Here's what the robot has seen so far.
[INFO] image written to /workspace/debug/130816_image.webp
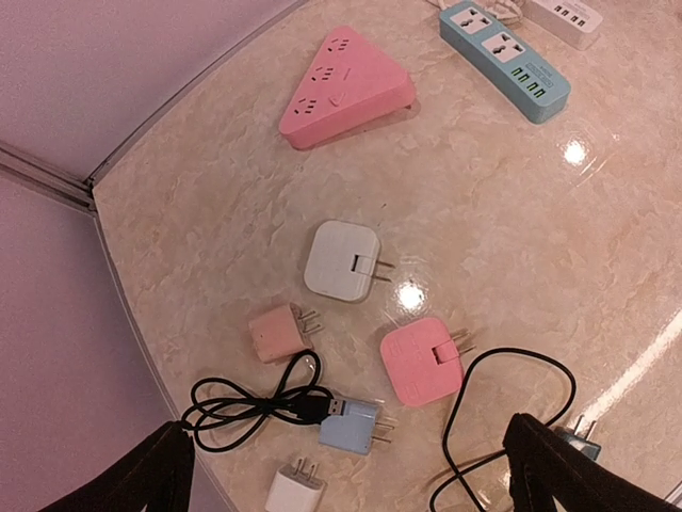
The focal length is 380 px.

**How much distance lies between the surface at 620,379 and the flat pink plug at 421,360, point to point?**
7.1 inches.

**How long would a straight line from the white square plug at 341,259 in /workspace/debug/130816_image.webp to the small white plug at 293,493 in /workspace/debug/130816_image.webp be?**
8.2 inches.

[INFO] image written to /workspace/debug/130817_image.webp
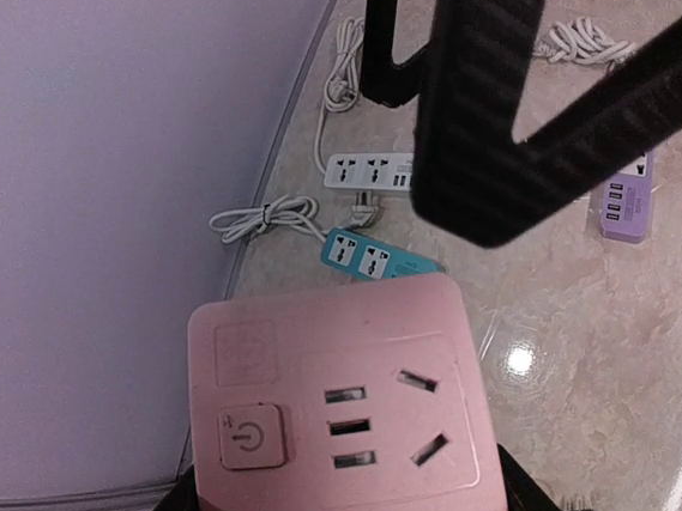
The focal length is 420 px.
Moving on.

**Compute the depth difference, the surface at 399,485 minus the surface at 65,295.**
-16.6 inches.

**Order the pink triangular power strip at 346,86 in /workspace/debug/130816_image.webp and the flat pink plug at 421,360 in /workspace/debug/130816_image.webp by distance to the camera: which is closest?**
The flat pink plug.

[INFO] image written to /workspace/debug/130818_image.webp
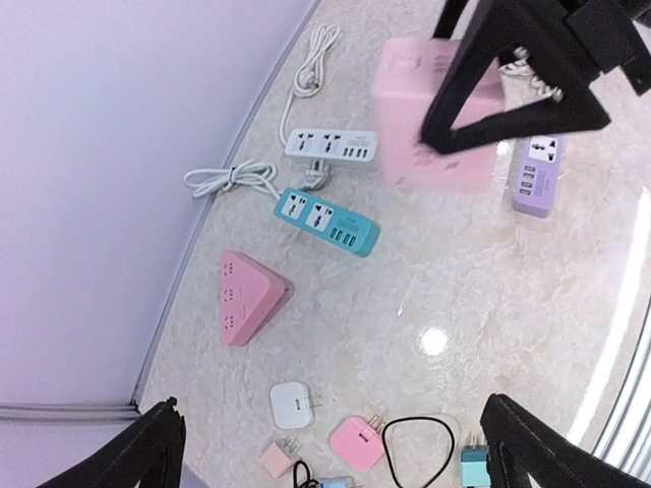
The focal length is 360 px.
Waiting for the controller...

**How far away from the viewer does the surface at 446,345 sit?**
15.8 inches.

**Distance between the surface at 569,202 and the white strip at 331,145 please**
13.4 inches.

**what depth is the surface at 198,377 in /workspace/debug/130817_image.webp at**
3.1 inches.

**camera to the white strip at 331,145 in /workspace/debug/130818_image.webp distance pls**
20.6 inches.

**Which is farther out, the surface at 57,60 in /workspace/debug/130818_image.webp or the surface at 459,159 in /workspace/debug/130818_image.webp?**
The surface at 57,60 in /workspace/debug/130818_image.webp.

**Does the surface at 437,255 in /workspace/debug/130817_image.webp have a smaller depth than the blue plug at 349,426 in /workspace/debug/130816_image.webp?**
Nope.

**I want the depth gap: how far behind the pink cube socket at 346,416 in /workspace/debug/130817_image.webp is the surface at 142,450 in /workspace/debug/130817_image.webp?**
21.8 inches.

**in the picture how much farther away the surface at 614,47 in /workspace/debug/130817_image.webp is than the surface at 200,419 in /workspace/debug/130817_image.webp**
12.2 inches.

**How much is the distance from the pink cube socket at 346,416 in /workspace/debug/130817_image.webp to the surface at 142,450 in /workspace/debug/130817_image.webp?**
28.4 inches.

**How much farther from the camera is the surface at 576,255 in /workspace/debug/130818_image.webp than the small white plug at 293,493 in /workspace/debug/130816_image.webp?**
2.9 inches.

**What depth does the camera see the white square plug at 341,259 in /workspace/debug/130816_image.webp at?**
12.7 inches.

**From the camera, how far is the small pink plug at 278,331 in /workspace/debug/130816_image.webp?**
12.2 inches.

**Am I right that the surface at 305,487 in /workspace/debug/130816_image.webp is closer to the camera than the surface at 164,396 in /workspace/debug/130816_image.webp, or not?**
Yep.

